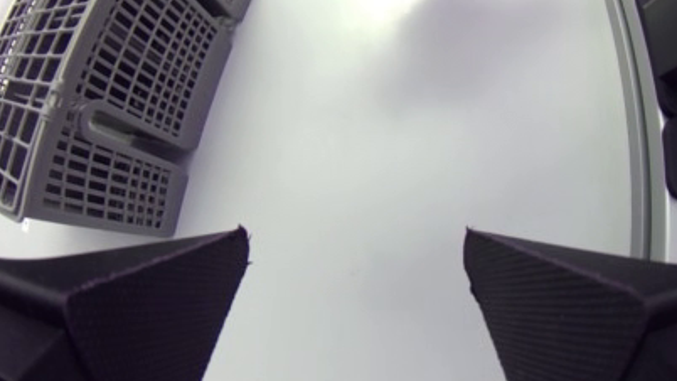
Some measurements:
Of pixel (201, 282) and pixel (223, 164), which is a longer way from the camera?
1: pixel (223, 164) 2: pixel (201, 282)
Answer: 1
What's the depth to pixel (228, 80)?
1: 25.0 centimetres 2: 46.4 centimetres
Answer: 1
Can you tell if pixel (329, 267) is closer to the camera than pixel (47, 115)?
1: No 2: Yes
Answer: 1
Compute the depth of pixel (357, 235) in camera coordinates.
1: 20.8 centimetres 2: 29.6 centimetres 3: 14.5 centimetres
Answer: 1
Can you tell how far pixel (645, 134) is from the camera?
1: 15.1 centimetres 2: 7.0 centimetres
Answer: 1
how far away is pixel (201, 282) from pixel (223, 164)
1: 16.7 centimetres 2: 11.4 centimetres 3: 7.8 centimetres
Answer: 1
